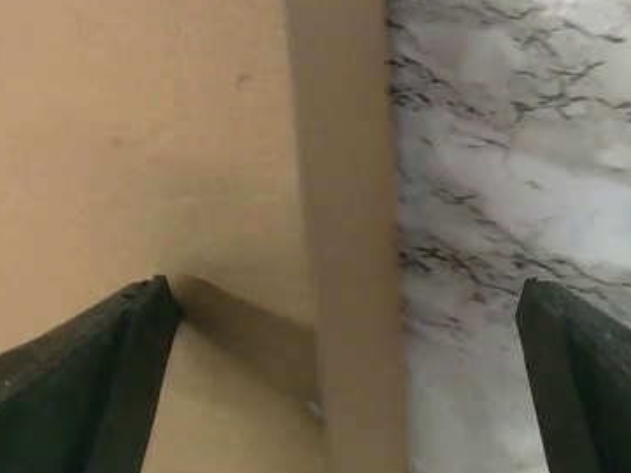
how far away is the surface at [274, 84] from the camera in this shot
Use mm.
Maybe 134 millimeters.
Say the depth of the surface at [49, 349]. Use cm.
The camera is 11 centimeters from the surface at [49, 349].
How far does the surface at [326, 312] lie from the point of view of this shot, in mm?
About 152 millimeters.
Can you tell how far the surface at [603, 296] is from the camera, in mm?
I'd say 184 millimeters.
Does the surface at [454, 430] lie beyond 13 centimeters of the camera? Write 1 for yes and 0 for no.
1
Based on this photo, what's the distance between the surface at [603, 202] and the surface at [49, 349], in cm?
Around 14 centimeters.
